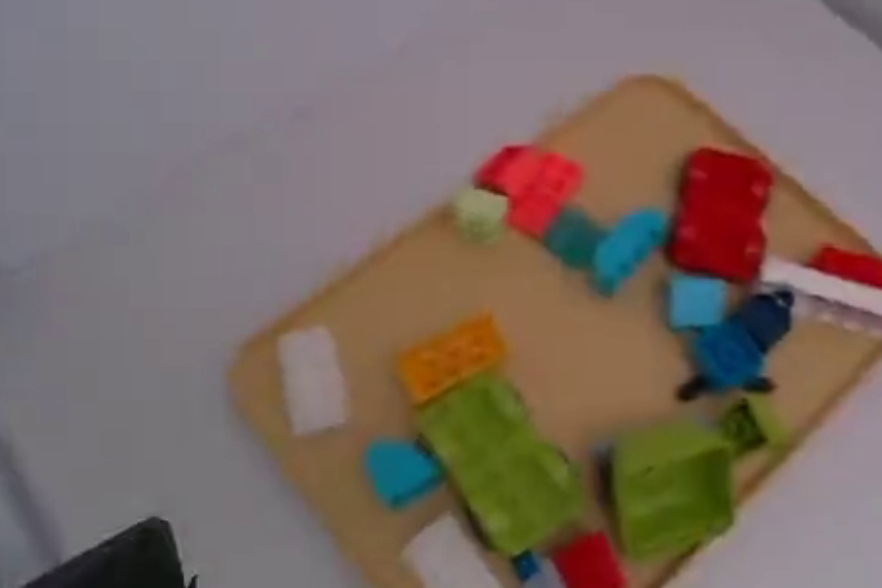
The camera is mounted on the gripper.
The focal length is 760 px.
estimated width of the orange block @ <449, 360> (mm): 32
distance the orange block @ <449, 360> to the green block @ <499, 455> (mm): 64
the orange block @ <449, 360> actual length (mm): 63
distance from camera to the wooden tray @ <571, 341> (mm): 478
depth reading for the green block @ <499, 455> (mm): 420
